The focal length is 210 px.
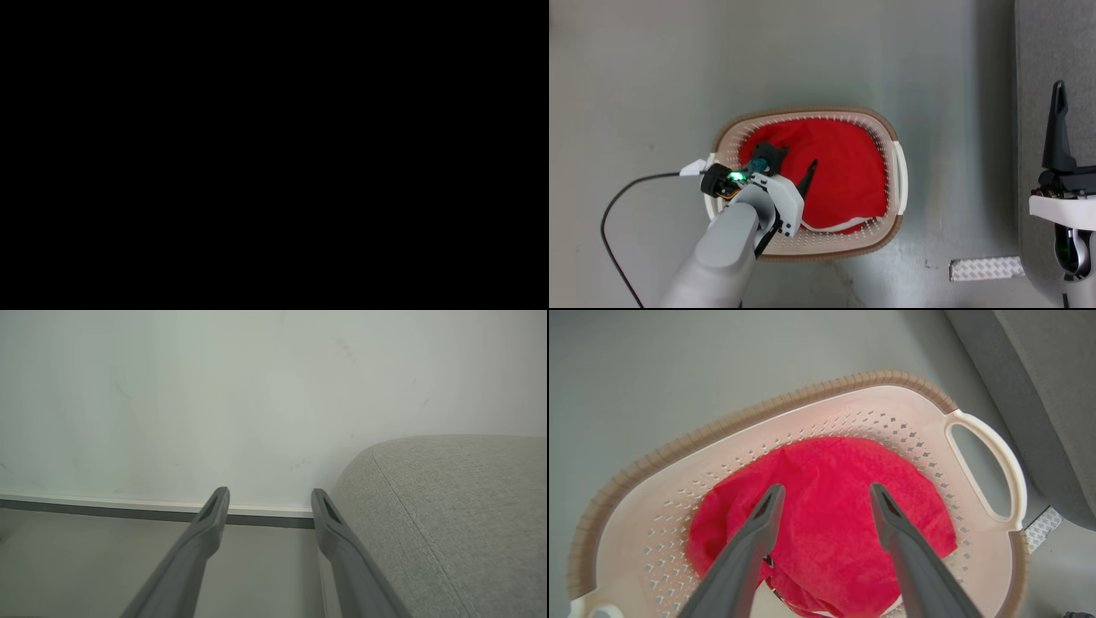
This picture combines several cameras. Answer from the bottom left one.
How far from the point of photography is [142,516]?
23.48 inches

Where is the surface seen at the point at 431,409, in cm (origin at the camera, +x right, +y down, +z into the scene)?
(30.1, -13.2, 38.1)

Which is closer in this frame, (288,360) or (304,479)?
(288,360)

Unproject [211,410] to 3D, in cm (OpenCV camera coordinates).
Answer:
(-12.1, -13.8, 41.6)

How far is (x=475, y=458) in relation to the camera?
0.200m

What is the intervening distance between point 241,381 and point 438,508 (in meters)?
0.352

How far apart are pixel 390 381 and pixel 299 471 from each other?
0.246 m

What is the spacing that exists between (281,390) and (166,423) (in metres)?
0.249

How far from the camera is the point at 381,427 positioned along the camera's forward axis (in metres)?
0.408

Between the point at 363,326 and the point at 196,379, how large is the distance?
0.295 m

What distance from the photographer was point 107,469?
20.53 inches

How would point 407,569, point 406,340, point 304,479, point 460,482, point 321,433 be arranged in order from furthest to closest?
point 304,479 > point 321,433 > point 406,340 > point 460,482 > point 407,569

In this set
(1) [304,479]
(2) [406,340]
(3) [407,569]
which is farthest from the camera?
(1) [304,479]

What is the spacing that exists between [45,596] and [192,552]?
0.599m

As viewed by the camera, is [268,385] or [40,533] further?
[40,533]

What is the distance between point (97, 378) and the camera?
0.391 m

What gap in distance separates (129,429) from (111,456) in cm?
10.6

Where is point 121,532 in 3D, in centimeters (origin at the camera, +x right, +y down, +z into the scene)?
(-40.8, 14.2, 55.5)

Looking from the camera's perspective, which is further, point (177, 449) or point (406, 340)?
point (177, 449)

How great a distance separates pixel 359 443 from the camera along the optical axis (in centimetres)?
43.3

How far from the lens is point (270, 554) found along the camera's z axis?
0.511 meters

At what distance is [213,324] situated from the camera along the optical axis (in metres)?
0.330

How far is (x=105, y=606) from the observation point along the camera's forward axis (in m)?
0.400
